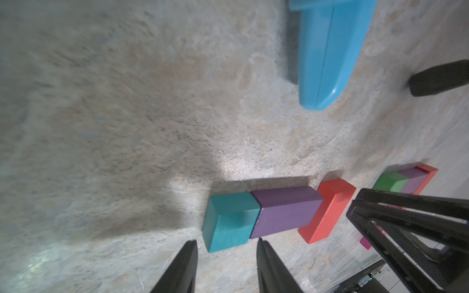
(1) How far in the gripper's pointing direction does the purple block @ <289, 205> lie beyond the fingertips? Give it in mm.
Solution: 20 mm
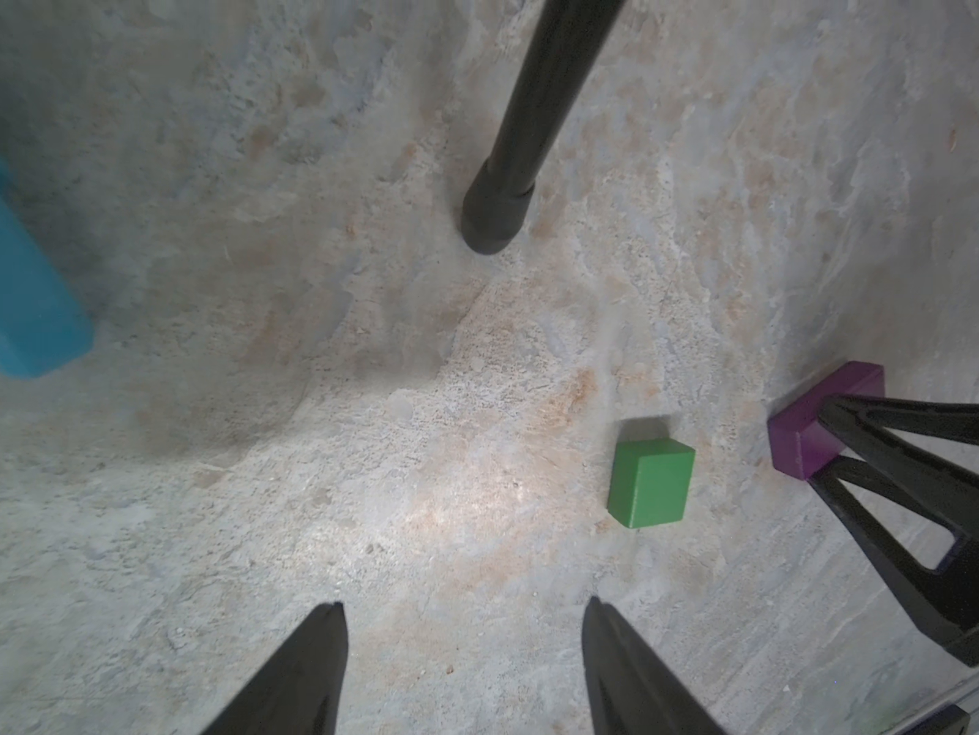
(2) How far in the gripper's pointing direction does the green block @ <656, 463> lie beyond the fingertips? Give it in mm.
Solution: 68 mm
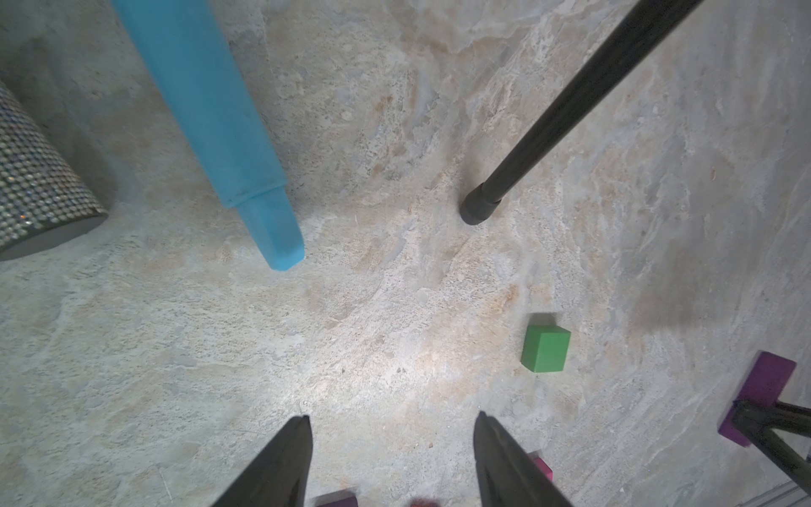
(3) How far in the gripper's pointing direction does the green block lie beyond the fingertips? Give it in mm.
Solution: 99 mm
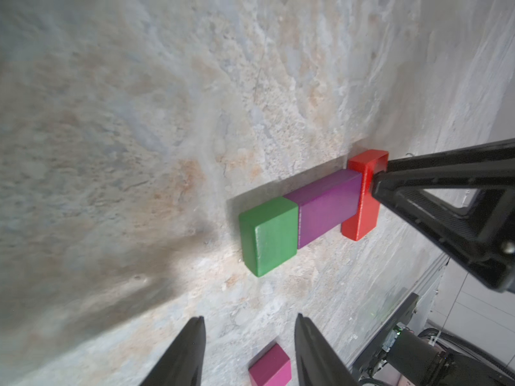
(4) How far in the gripper's pointing direction does the purple block @ <327, 200> lie beyond the fingertips? Give it in mm.
Solution: 49 mm
